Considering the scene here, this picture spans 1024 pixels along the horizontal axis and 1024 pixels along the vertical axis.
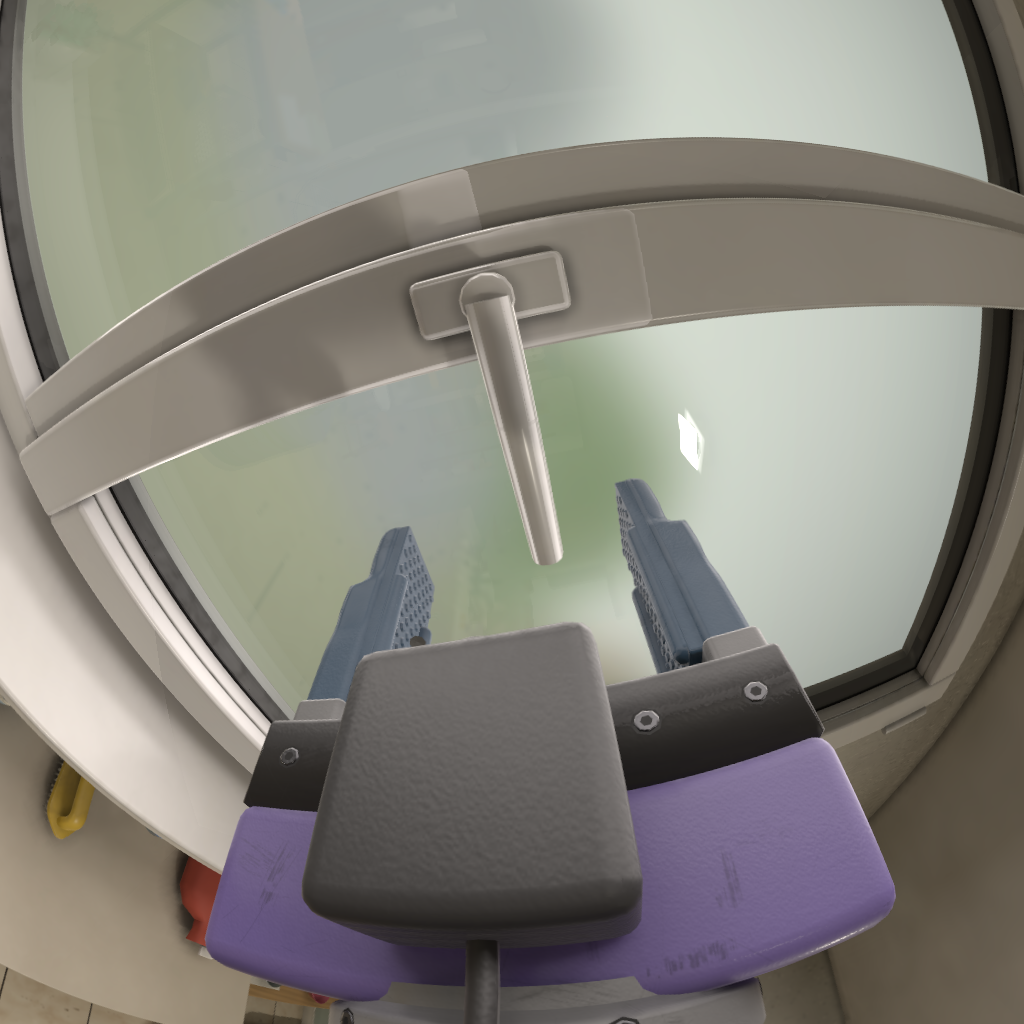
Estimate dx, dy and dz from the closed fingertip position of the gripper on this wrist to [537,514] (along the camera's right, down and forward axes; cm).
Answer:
(0.9, -0.8, 4.1)

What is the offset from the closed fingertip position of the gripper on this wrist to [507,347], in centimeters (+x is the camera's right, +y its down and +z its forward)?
(-0.4, -6.9, 0.4)

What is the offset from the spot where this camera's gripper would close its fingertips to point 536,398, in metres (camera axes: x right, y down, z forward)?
(0.015, -0.088, 0.158)

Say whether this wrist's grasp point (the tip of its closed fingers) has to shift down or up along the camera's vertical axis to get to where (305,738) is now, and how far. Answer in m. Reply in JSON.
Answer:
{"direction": "down", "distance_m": 0.032}

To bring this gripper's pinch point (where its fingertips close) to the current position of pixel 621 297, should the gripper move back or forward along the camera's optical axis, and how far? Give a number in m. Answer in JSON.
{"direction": "forward", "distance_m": 0.040}

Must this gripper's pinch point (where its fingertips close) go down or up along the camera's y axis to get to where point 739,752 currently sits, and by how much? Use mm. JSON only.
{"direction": "down", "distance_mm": 24}

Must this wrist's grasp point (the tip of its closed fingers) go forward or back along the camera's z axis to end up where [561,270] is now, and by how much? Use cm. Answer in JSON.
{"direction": "forward", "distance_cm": 2.6}

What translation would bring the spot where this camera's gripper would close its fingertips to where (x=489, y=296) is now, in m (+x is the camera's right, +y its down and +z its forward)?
(-0.011, -0.088, -0.001)

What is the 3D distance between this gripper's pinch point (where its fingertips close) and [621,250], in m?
0.141

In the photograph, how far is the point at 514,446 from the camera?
0.597 feet

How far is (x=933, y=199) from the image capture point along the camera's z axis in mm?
165

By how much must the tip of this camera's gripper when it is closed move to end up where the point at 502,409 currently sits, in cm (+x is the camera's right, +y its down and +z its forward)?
(-0.6, -4.8, 1.6)

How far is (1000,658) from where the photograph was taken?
0.538m

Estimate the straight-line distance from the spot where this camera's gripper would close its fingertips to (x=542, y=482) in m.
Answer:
0.042

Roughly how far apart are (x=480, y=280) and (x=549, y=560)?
0.125 metres

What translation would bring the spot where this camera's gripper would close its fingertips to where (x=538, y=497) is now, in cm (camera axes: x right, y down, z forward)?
(0.9, -1.5, 3.7)

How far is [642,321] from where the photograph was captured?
0.204 m

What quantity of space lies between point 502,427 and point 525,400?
1.4cm

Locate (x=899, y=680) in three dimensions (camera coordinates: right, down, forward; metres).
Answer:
(0.505, 0.219, 0.427)

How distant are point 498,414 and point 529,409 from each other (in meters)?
0.012
